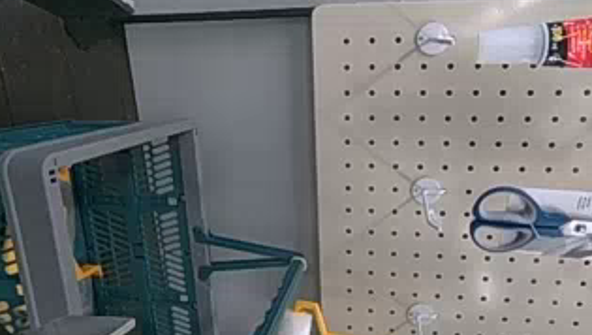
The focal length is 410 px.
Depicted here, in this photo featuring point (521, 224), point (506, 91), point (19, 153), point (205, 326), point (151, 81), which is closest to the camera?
point (19, 153)

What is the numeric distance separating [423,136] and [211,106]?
0.912ft

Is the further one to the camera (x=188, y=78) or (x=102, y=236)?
(x=188, y=78)

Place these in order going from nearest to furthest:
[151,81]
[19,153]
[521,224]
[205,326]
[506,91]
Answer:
[19,153], [521,224], [506,91], [205,326], [151,81]

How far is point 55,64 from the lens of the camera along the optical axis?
1.487ft

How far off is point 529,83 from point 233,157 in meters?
0.374

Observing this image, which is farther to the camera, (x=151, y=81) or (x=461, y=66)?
(x=151, y=81)

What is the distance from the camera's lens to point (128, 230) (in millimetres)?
474

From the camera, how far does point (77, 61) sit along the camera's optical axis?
1.584 ft

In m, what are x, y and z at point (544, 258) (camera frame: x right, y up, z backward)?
(0.301, -0.111, -0.466)

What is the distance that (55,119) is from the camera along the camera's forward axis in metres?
0.456

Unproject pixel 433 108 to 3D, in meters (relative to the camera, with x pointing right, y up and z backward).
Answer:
(0.156, 0.068, -0.452)

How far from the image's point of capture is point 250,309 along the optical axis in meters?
0.632

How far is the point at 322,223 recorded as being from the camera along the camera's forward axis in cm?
52.4

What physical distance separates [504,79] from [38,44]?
48.5 cm

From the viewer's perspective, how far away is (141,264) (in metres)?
0.481

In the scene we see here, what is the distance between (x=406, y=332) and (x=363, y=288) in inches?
3.39

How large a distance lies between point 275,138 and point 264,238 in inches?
5.86

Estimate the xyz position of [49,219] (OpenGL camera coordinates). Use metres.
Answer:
(-0.136, -0.029, -0.239)

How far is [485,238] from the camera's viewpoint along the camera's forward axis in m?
0.477

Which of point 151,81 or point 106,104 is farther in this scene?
point 151,81

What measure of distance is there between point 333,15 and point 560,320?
46.8cm

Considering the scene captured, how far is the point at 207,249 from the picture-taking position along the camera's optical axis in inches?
18.17
